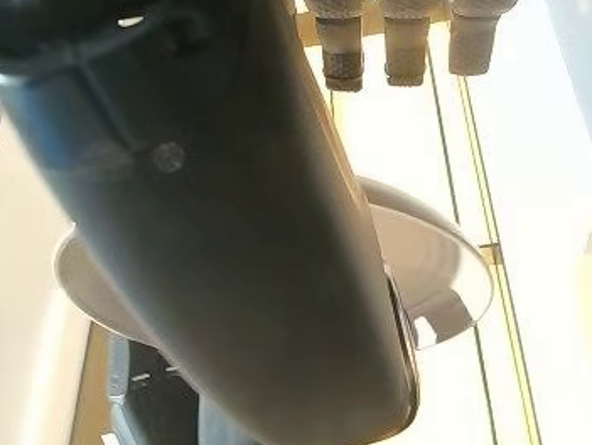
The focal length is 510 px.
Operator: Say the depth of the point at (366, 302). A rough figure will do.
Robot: Its depth is about 0.09 m.
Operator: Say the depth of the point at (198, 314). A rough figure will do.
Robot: Its depth is about 0.08 m.
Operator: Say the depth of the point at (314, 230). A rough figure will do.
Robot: Its depth is about 0.08 m.
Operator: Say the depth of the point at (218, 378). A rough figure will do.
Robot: Its depth is about 0.09 m.
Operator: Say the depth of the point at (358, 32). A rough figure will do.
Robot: Its depth is about 0.15 m.
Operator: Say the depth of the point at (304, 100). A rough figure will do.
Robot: Its depth is about 0.07 m.
